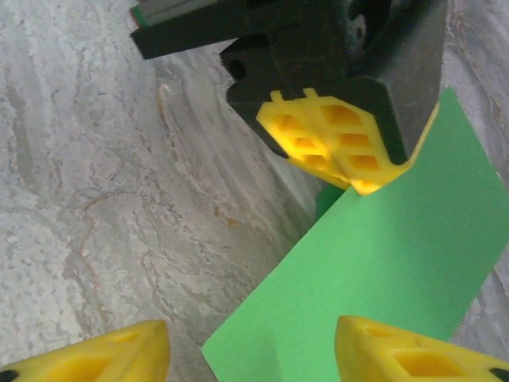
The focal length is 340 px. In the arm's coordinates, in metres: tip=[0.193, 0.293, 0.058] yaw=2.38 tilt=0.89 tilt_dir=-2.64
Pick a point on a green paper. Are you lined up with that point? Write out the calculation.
Green paper: pixel (401, 256)
Where the gripper would land if it went straight down: (235, 336)
Gap right in the image ≈ 0.076 m
Gap up in the image ≈ 0.031 m
Image right, in the arm's axes = (cos(yaw), sin(yaw)) = (cos(2.38), sin(2.38)) = (-0.724, 0.690)
Image up, in the arm's axes = (-sin(yaw), cos(yaw)) = (-0.690, -0.724)
Move = gap right * image right + gap up * image up = 0.076 * (-0.724, 0.690) + 0.031 * (-0.690, -0.724) = (-0.076, 0.030) m
Target = tip + move = (0.193, 0.293) + (-0.076, 0.030) = (0.117, 0.323) m
Distance to move = sqrt((-0.076)^2 + 0.030^2) = 0.082 m
Lined up (within 0.02 m)? 0.082 >= 0.02, so no
